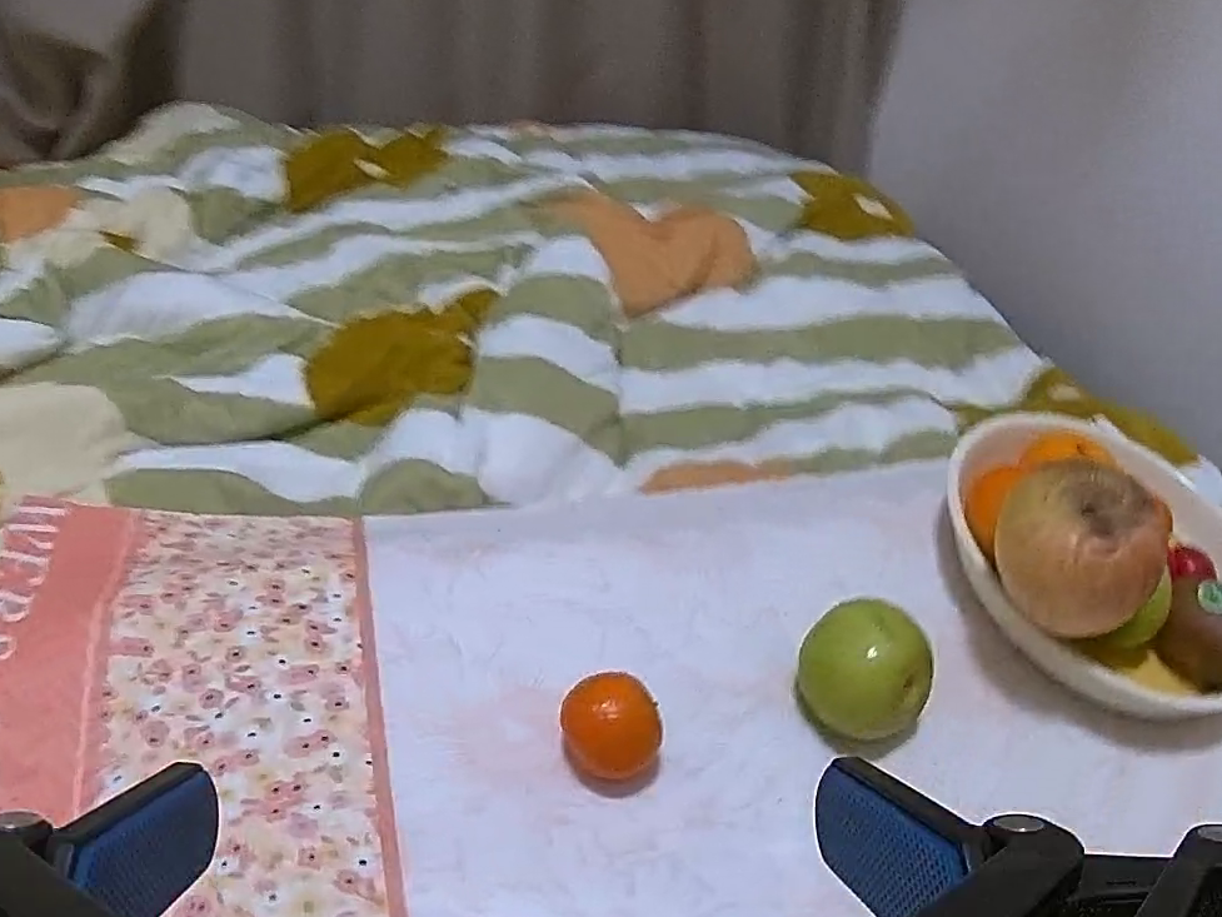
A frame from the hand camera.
Query: will need to grip the small orange mandarin located at (611,722), how wide is it
Reply in plain English.
Result: Somewhere near 3.4 centimetres.
Query: Which has the lower depth value, the bowl or the kiwi? Reply in plain English.
Result: The kiwi is closest.
